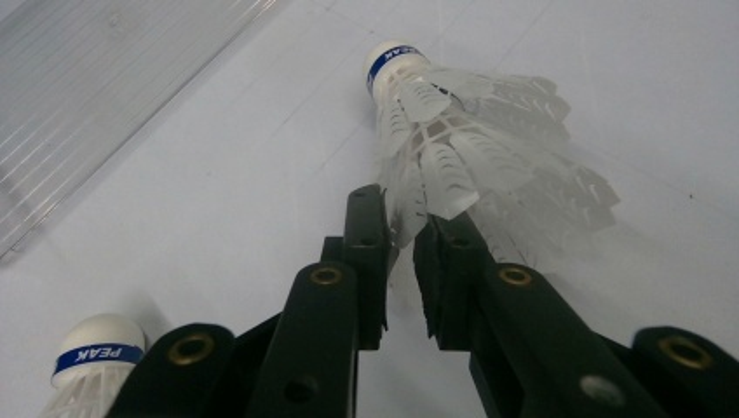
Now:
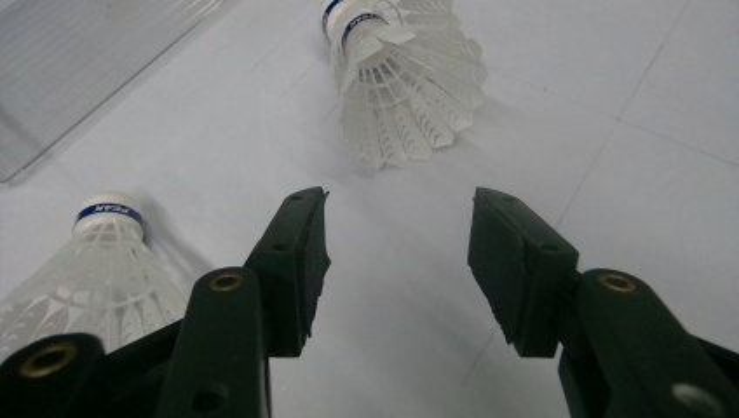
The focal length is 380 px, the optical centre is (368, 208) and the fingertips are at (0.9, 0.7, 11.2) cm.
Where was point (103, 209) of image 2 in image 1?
[88, 357]
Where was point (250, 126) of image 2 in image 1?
[275, 213]
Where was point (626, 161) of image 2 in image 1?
out of view
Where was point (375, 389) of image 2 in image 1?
out of view
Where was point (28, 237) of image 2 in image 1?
[15, 342]
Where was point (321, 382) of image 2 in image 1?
out of view
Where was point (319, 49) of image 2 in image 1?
[364, 106]
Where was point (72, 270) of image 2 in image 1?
out of view
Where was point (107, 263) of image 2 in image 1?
out of view
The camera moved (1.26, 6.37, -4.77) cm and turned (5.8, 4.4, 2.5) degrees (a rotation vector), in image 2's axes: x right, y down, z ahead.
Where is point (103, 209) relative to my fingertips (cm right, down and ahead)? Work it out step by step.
In image 1: (88, 357)
Lens distortion: small
Without the rotation = (88, 357) rotated by (-5.8, -4.4, -2.5) degrees = (33, 429)
Shift in y = 429 - 209 = 220 px
Pixels from centre = 429 - 208 = 221 px
Depth = (focal length * move down - pixels from centre * move ahead) / shift = (380 * 6.37 - 221 * (-4.77)) / 220 = (2420.6 - (-1054.17)) / 220 = 3474.77 / 220 = 15.8 cm
Right of the camera = (x - centre x) * depth / focal length = (103 - 368) * 15.8 / 380 = -11.0 cm
Down from the camera = (y - centre y) * depth / focal length = (209 - 208) * 15.8 / 380 = 0.0 cm
From the fingertips = (right, down, depth) - fingertips = (-11.0, 0.0, 15.8) - (0.9, 0.7, 11.2) = (-11.9, -0.7, 4.6) cm
Between the fingers? no
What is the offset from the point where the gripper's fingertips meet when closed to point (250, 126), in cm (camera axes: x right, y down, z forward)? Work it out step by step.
In image 1: (275, 213)
Lens distortion: small
Without the rotation = (275, 213) rotated by (-5.8, -4.4, -2.5) degrees = (244, 257)
Shift in y = 257 - 126 = 131 px
Pixels from centre = 257 - 208 = 49 px
Depth = (focal length * move down - pixels from centre * move ahead) / shift = (380 * 6.37 - 49 * (-4.77)) / 131 = (2420.6 - (-233.73)) / 131 = 2654.33 / 131 = 20.3 cm
Right of the camera = (x - centre x) * depth / focal length = (250 - 368) * 20.3 / 380 = -6.3 cm
Down from the camera = (y - centre y) * depth / focal length = (126 - 208) * 20.3 / 380 = -4.4 cm
From the fingertips = (right, down, depth) - fingertips = (-6.3, -4.4, 20.3) - (0.9, 0.7, 11.2) = (-7.2, -5.1, 9.1) cm
Between the fingers? no
